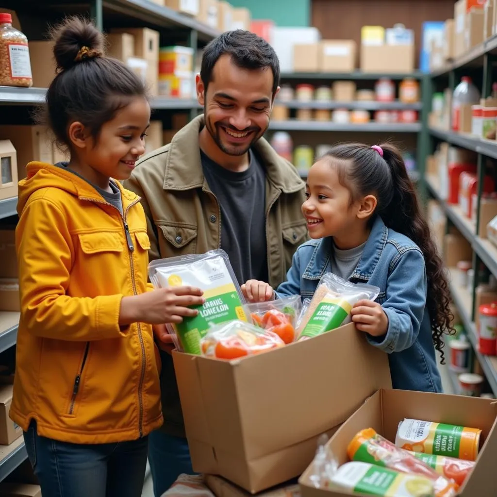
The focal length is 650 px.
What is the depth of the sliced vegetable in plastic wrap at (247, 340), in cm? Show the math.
Edges: (201, 354), (278, 336)
Physical span: about 14.8 cm
Span in pixels = sqrt((278 - 201)^2 + (354 - 336)^2) = 79 px
Distance = focal length * physical span / span in pixels = 650 * 14.8 / 79 = 121.8 cm
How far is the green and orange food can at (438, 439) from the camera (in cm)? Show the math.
Edges: (396, 431), (479, 444)
Physical span: about 16.8 cm
Span in pixels = sqrt((479 - 396)^2 + (444 - 431)^2) = 84 px
Distance = focal length * physical span / span in pixels = 650 * 16.8 / 84 = 130.0 cm
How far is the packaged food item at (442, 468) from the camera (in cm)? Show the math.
Edges: (410, 451), (461, 485)
Physical span: about 11.3 cm
Span in pixels = sqrt((461 - 410)^2 + (485 - 451)^2) = 61 px
Distance = focal length * physical span / span in pixels = 650 * 11.3 / 61 = 120.4 cm
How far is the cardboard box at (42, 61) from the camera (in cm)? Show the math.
Edges: (40, 40), (45, 87)
Physical span: about 18.1 cm
Span in pixels = sqrt((45 - 40)^2 + (87 - 40)^2) = 47 px
Distance = focal length * physical span / span in pixels = 650 * 18.1 / 47 = 250.3 cm
